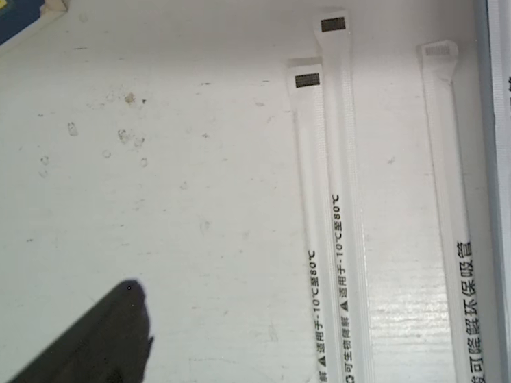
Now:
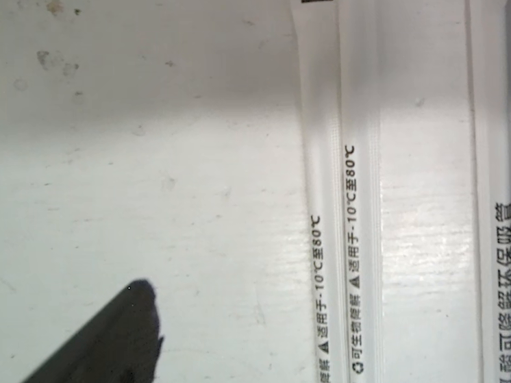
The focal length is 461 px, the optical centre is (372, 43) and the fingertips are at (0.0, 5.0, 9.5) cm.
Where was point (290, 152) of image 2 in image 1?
[292, 200]
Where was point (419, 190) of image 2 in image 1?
[395, 232]
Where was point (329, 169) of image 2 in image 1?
[321, 213]
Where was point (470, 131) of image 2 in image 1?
[433, 182]
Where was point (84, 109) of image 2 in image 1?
[147, 170]
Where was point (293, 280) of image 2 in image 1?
[298, 305]
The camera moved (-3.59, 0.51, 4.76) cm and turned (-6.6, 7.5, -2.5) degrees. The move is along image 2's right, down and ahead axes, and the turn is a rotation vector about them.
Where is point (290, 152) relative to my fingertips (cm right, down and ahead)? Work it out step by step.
In image 1: (292, 200)
Lens distortion: small
Corrected for the turn = (292, 200) rotated by (6.6, -7.5, 2.5) degrees = (226, 142)
Parallax in x = 226 - 290 = -64 px
Pixels from centre = 226 - 372 = -146 px
Depth = (focal length · move right - pixels from centre · move ahead) / parallax = (461 · (-3.59) - (-146) · 4.76) / (-64) = (-1654.99 - (-694.96)) / (-64) = -960.03 / (-64) = 15.0 cm
Right of the camera ≈ -2.7 cm
Down from the camera ≈ 3.3 cm
From the fingertips = (right, down, depth) - fingertips = (-2.7, 3.3, 15.0) - (0.0, 5.0, 9.5) = (-2.7, -1.7, 5.5) cm
Would the fingertips close on that exact spot? no
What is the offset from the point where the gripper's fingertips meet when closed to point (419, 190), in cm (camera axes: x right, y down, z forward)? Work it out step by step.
In image 1: (395, 232)
Lens distortion: small
Corrected for the turn = (395, 232) rotated by (6.6, -7.5, 2.5) degrees = (328, 172)
Parallax in x = 328 - 419 = -91 px
Pixels from centre = 328 - 372 = -44 px
Depth = (focal length · move right - pixels from centre · move ahead) / parallax = (461 · (-3.59) - (-44) · 4.76) / (-91) = (-1654.99 - (-209.44)) / (-91) = -1445.55 / (-91) = 15.9 cm
Right of the camera ≈ 1.6 cm
Down from the camera ≈ 4.7 cm
From the fingertips = (right, down, depth) - fingertips = (1.6, 4.7, 15.9) - (0.0, 5.0, 9.5) = (1.6, -0.3, 6.4) cm
Would the fingertips close on that exact spot? no
